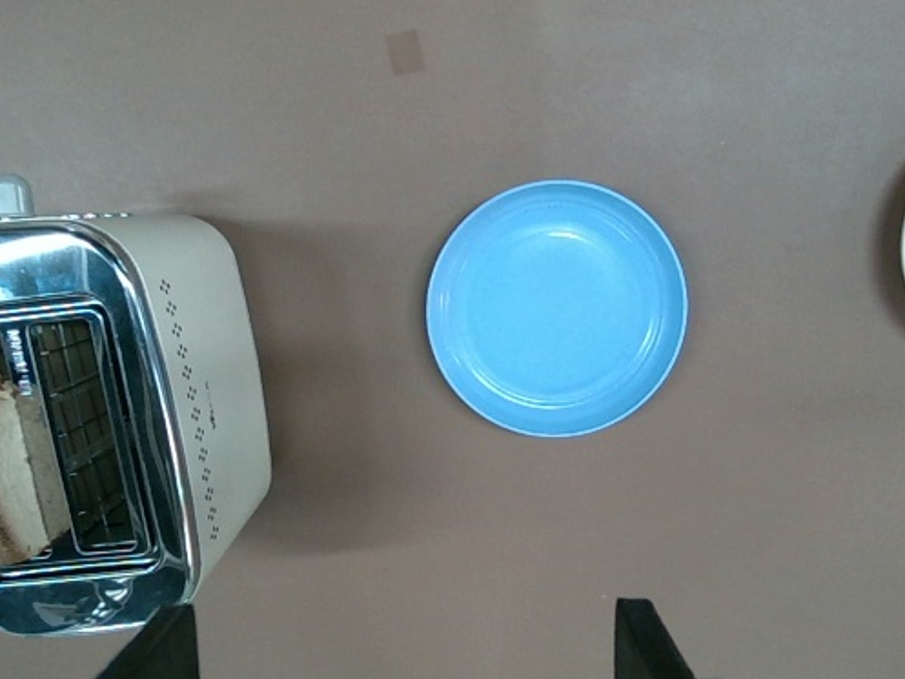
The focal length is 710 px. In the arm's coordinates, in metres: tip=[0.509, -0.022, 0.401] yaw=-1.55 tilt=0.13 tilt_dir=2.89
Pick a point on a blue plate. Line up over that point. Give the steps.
Blue plate: pixel (556, 304)
Where the gripper would land: (460, 318)
Error right in the picture ≈ 0.075 m
Error up in the picture ≈ 0.009 m
Picture right, in the arm's axes = (cos(yaw), sin(yaw)) = (cos(-1.55), sin(-1.55)) = (0.021, -1.000)
Picture up, in the arm's axes = (-sin(yaw), cos(yaw)) = (1.000, 0.021)
Move = error right · picture right + error up · picture up = 0.075 · (0.021, -1.000) + 0.009 · (1.000, 0.021) = (0.011, -0.075) m
Goal = tip + move = (0.509, -0.022) + (0.011, -0.075) = (0.520, -0.097) m
Length of the move = √(0.011² + (-0.075)²) = 0.076 m
Lined up already (within 0.02 m)? 0.076 ≥ 0.02, so no
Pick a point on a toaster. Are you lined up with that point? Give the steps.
Toaster: pixel (111, 314)
Where the gripper would land: (460, 318)
Error right in the picture ≈ -0.186 m
Error up in the picture ≈ 0.035 m
Picture right, in the arm's axes = (cos(yaw), sin(yaw)) = (cos(-1.55), sin(-1.55)) = (0.021, -1.000)
Picture up, in the arm's axes = (-sin(yaw), cos(yaw)) = (1.000, 0.021)
Move = error right · picture right + error up · picture up = -0.186 · (0.021, -1.000) + 0.035 · (1.000, 0.021) = (0.031, 0.187) m
Goal = tip + move = (0.509, -0.022) + (0.031, 0.187) = (0.540, 0.165) m
Length of the move = √(0.031² + 0.187²) = 0.190 m
Lined up (within 0.02 m)? 0.190 ≥ 0.02, so no
